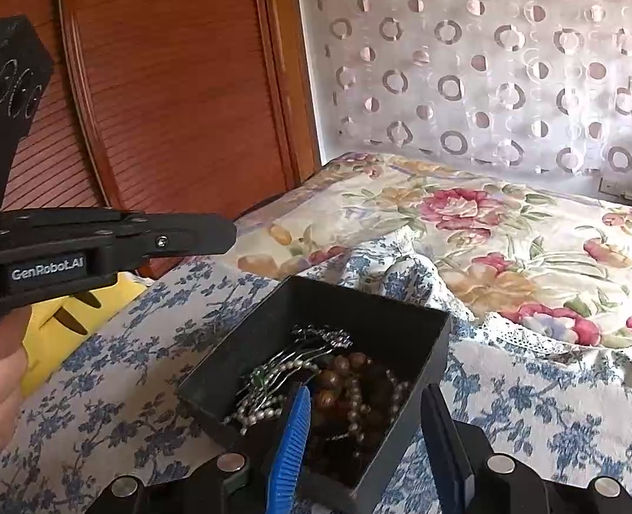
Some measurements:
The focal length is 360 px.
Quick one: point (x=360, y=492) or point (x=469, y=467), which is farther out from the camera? Point (x=360, y=492), by depth.
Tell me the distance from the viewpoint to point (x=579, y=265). The camera is 0.72 m from point (x=579, y=265).
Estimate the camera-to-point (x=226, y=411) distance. Looks like 0.23 m.
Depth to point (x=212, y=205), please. Somewhere near 1.15 m.
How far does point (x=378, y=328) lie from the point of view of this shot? I'd say 0.24 m.
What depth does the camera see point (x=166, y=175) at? Point (x=166, y=175) sits about 0.98 m away.
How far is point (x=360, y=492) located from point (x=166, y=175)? About 1.02 m, straight-line.
